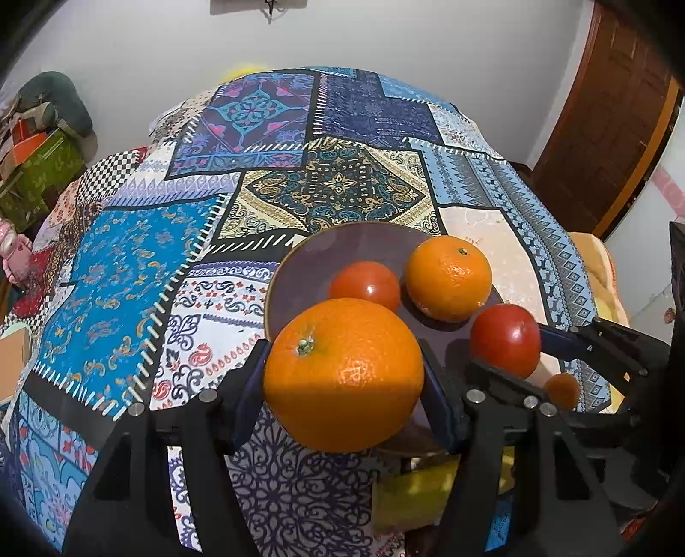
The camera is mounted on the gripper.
Estimate how far from the lens the large round orange at (343, 373) is. Tell me briefly. Answer: The depth is 8.0 centimetres.
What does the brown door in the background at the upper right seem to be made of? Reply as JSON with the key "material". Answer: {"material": "wood"}
What's the 3D distance the round dark purple plate at (308, 266) to the large round orange at (343, 373)? Tell me briefly. Answer: It comes to 12.3 centimetres.
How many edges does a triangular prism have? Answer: nine edges
Where along the depth axis is the round dark purple plate at (308, 266), counting from the camera? Tell me briefly. Answer: Close to 19.4 centimetres.
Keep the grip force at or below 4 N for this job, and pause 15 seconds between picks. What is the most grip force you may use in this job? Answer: 4 N
Tell me how far into the scene the point at (202, 152) sits, measured from the camera. Tell me briefly. Answer: The point at (202, 152) sits about 30.3 centimetres away.
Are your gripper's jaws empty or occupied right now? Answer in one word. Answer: Occupied
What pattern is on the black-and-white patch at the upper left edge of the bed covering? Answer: checkered squares
